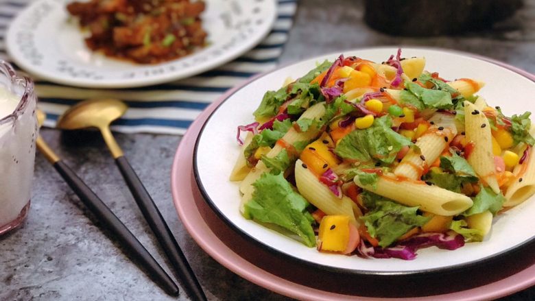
Question: What's the camera's distance to the spot at (525, 194)? Reply in plain English.
Answer: 40.1cm.

Question: What's the camera's distance to the diced mango cube seen at (334, 233)? Reply in plain English.
Answer: 38.2cm.

Question: What's the camera's distance to the gold spoon seen at (105, 215)? Reply in plain English.
Answer: 45.4cm.

